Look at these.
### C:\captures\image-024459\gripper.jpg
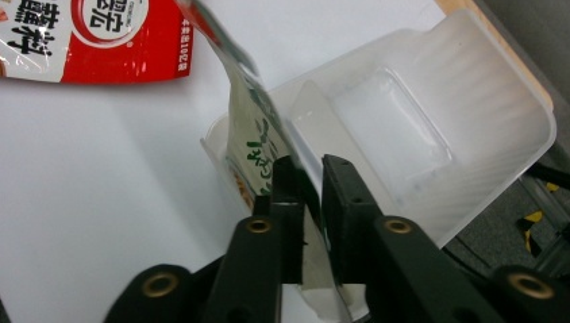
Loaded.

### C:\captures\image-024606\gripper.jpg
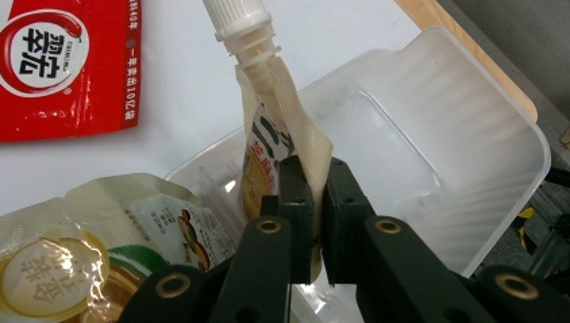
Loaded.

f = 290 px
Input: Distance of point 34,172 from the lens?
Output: Roughly 0.201 metres
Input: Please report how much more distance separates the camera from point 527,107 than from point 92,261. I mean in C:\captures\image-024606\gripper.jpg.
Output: Roughly 0.290 metres
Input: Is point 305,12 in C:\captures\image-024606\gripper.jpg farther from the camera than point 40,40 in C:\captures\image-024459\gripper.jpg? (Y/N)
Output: Y
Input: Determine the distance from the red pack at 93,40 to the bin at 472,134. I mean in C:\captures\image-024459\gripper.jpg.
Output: Roughly 0.350 metres
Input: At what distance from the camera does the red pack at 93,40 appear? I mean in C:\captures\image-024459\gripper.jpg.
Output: Roughly 0.244 metres
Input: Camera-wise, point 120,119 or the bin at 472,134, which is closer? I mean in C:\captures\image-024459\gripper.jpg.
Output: Point 120,119
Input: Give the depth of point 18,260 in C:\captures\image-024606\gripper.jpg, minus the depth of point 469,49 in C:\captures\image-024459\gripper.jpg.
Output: -0.170 metres
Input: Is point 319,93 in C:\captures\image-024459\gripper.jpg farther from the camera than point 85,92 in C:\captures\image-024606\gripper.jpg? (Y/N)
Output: Y
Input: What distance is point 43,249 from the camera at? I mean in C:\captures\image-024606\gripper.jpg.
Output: Roughly 0.077 metres
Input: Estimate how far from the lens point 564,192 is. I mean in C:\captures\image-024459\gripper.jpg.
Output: Roughly 1.116 metres
